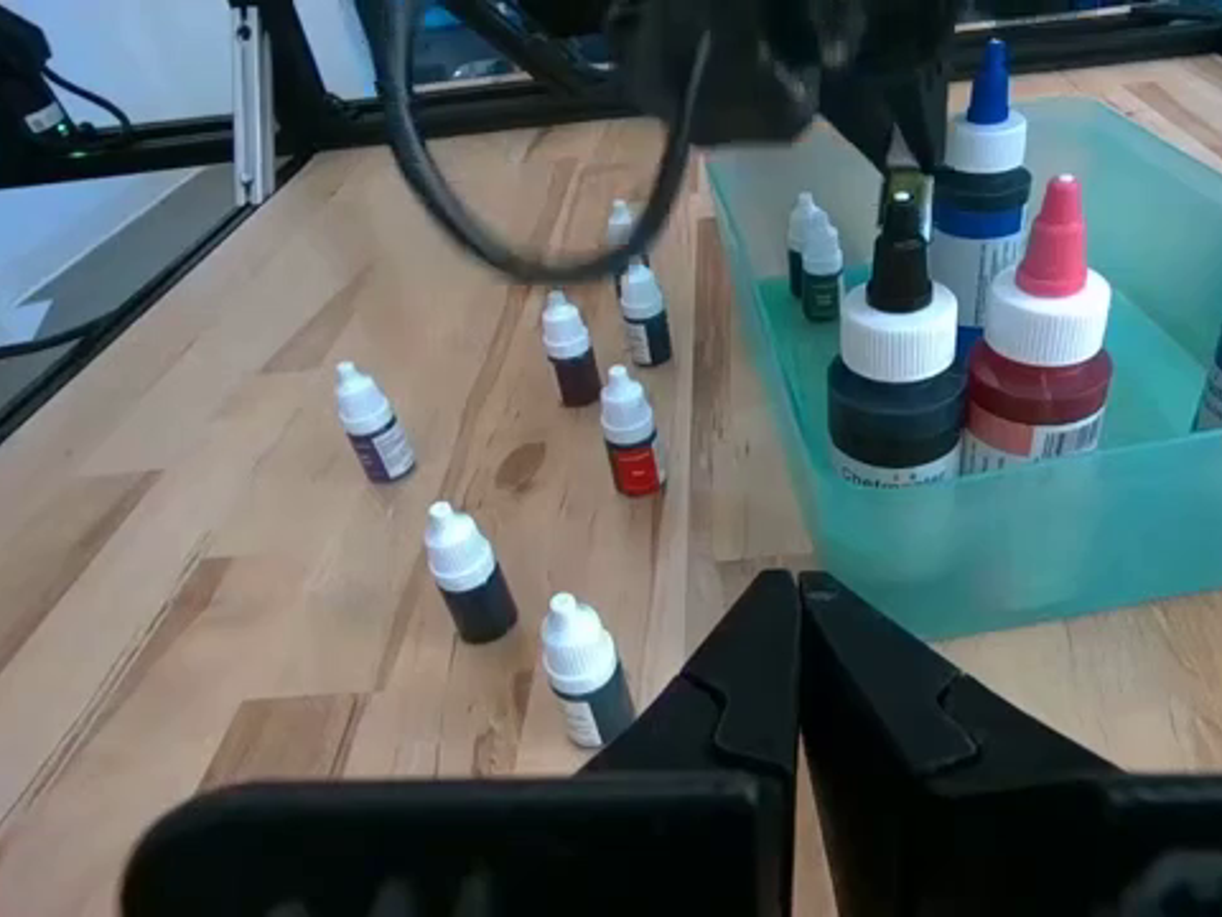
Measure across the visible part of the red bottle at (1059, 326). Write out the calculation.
Real span ≈ 2.7 cm
Edge pixels: (983, 322), (1103, 329)
Apparent span = √((1103 − 983)² + (329 − 322)²) = 120 px
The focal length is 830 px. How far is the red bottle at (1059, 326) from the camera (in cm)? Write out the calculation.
Distance = focal length × real span ÷ apparent span = 830 × 2.7 ÷ 120 = 18.7 cm
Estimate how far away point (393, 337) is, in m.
0.412
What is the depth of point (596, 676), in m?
0.203
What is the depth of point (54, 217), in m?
1.701
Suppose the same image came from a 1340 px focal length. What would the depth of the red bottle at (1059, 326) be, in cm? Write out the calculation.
Distance = focal length × real span ÷ apparent span = 1340 × 2.7 ÷ 120 = 30.2 cm
